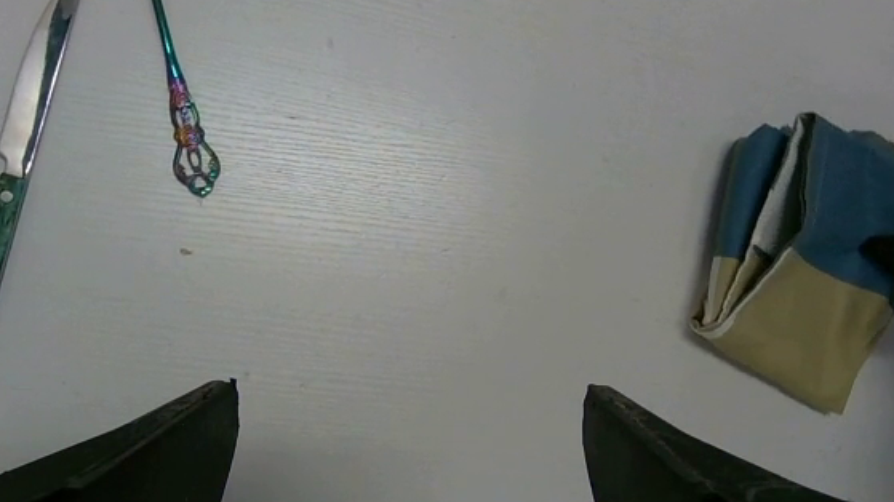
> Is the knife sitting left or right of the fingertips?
Compared with the jaws, the knife is off to the left.
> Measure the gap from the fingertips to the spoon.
The straight-line distance between the gripper tips and the spoon is 27.2 centimetres.
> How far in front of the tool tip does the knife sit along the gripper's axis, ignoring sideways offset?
Projected onto the approach axis, the distance from the fingertips to the knife comes to 24.5 centimetres.
